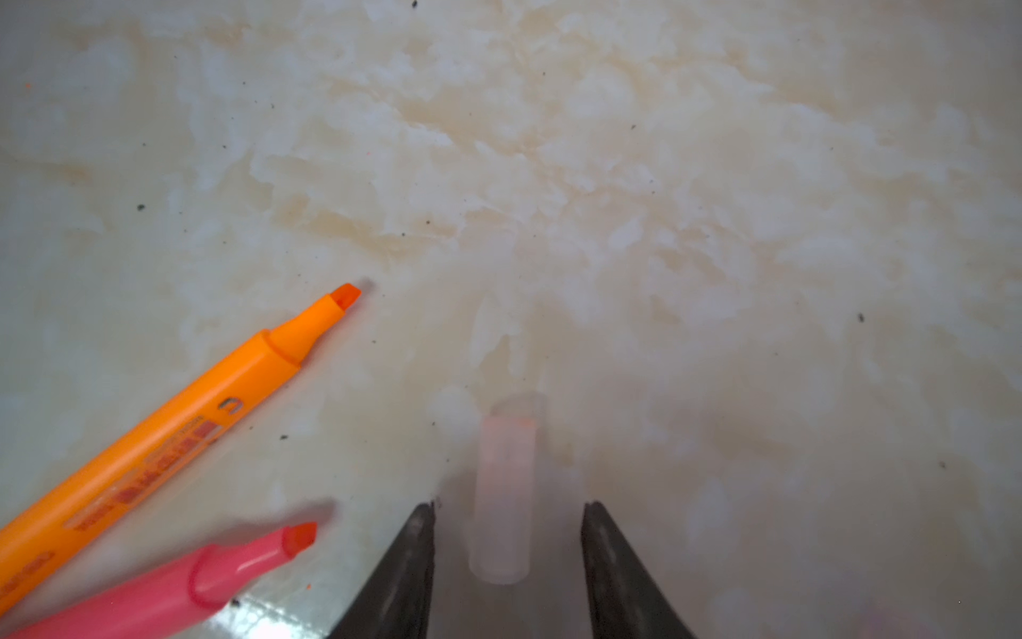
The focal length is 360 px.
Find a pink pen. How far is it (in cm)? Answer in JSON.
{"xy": [147, 608], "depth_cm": 8.3}
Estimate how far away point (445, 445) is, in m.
0.104
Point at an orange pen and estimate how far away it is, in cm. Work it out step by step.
Location: (175, 447)
Edge pixels: (150, 416), (188, 462)
Size in pixels = sqrt((188 - 150)^2 + (462 - 416)^2) = 60 px
Real size ≈ 1.5 cm
Distance from the camera = focal length * real size / size in pixels = 360 * 1.5 / 60 = 9.0 cm
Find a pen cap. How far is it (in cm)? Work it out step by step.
Location: (502, 520)
Edge pixels: (474, 498), (532, 501)
Size in pixels = sqrt((532 - 474)^2 + (501 - 498)^2) = 58 px
Real size ≈ 1.6 cm
Distance from the camera = focal length * real size / size in pixels = 360 * 1.6 / 58 = 9.9 cm
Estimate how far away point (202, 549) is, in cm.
9.0
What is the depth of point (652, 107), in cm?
13.8
